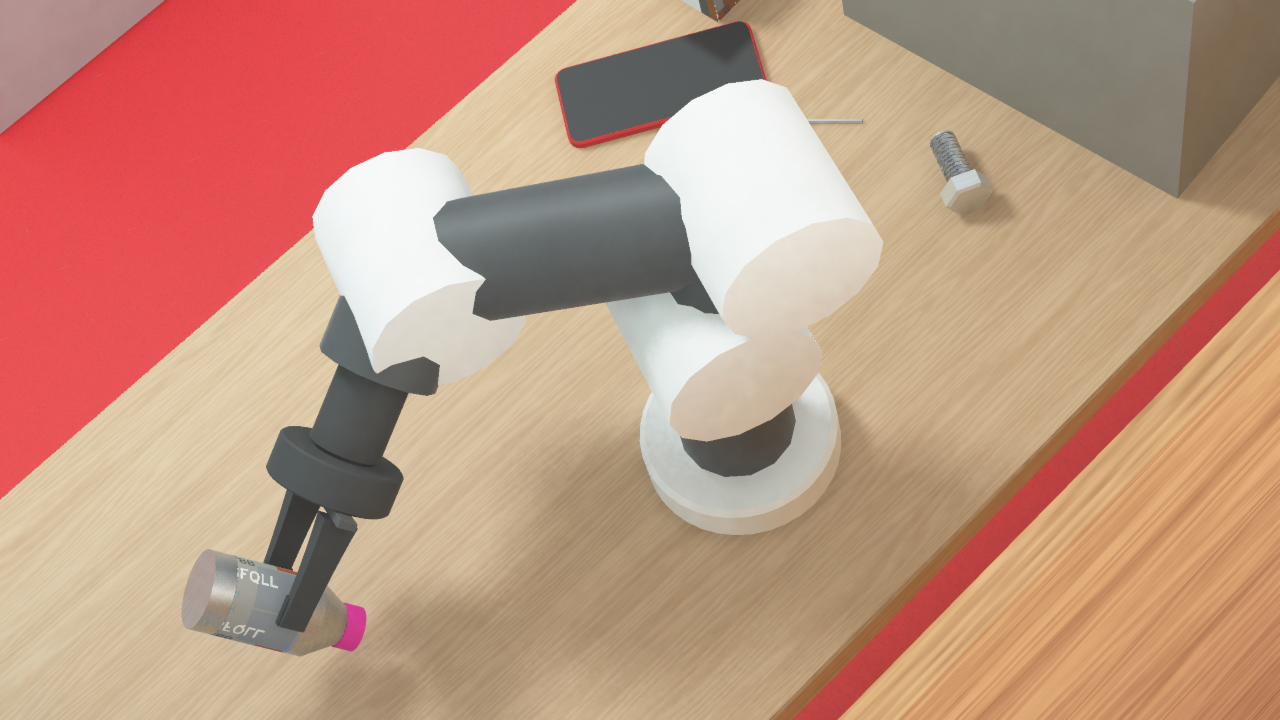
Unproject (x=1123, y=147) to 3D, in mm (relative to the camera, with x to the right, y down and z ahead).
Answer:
(342, -150, 1520)

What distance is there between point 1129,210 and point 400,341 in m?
0.545

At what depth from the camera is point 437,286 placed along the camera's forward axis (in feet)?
4.225

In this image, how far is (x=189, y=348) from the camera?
1.603m

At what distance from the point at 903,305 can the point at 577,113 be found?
0.303 m

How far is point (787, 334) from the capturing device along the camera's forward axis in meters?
1.274

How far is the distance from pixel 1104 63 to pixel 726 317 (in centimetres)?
38.9

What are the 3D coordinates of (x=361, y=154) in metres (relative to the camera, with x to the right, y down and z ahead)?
(-0.329, -0.243, 2.543)

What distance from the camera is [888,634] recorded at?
2.135 m

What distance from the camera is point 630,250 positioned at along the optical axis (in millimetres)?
1257

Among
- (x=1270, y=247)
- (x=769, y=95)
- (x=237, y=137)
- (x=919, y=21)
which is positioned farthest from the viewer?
(x=237, y=137)

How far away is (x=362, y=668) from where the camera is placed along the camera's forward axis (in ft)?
4.756

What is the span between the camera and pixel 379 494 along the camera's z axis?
1.353 meters

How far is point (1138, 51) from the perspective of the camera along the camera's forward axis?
1416 mm

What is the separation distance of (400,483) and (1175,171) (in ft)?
1.902

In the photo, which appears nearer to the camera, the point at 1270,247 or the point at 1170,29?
the point at 1170,29

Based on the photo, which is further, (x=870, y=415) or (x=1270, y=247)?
(x=1270, y=247)
